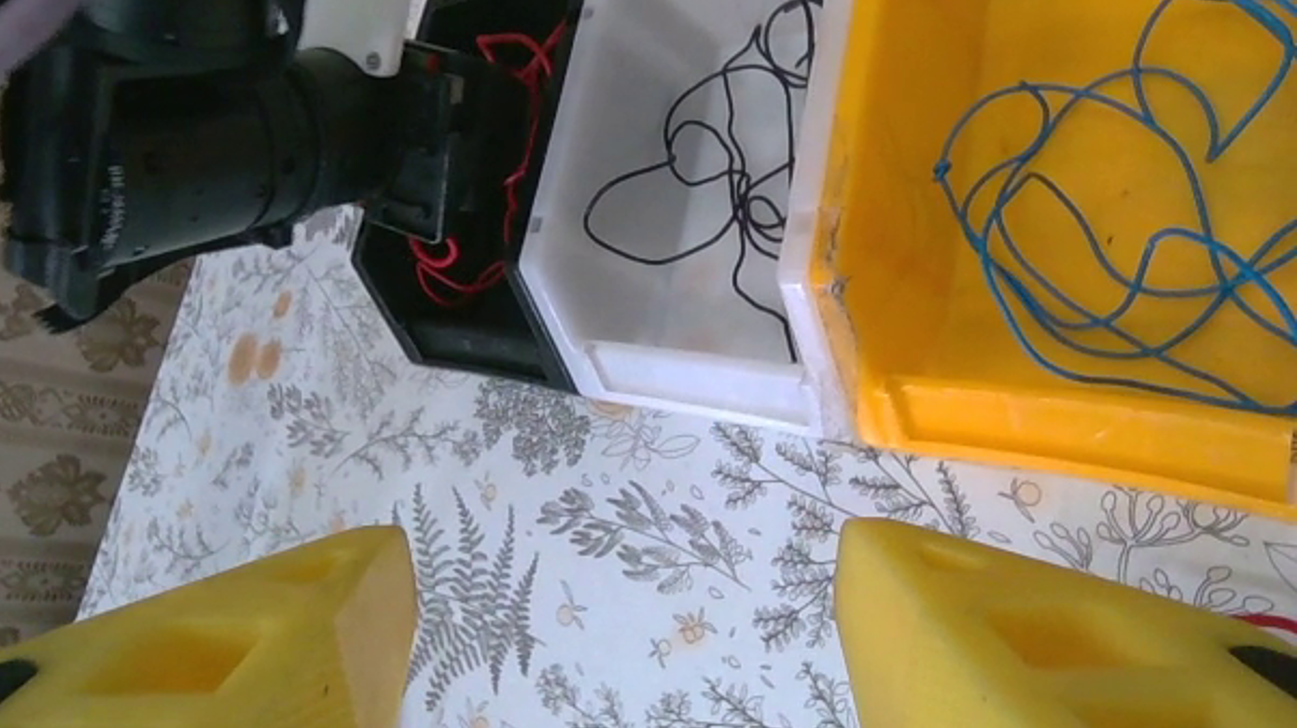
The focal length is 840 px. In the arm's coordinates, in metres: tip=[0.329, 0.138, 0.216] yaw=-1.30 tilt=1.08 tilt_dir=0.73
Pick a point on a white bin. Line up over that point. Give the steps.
White bin: pixel (701, 14)
Spot straight below the gripper: (1083, 611)
Error right in the image ≈ -0.085 m
Error up in the image ≈ 0.240 m
Image right, in the arm's axes = (cos(yaw), sin(yaw)) = (cos(-1.30), sin(-1.30)) = (0.267, -0.964)
Image up, in the arm's axes = (-sin(yaw), cos(yaw)) = (0.964, 0.267)
Move = error right · image right + error up · image up = -0.085 · (0.267, -0.964) + 0.240 · (0.964, 0.267) = (0.209, 0.146) m
Target = tip + move = (0.329, 0.138) + (0.209, 0.146) = (0.538, 0.284) m
Length of the move = √(0.209² + 0.146²) = 0.255 m
Lined up before the move (within 0.02 m)? 0.255 ≥ 0.02, so no
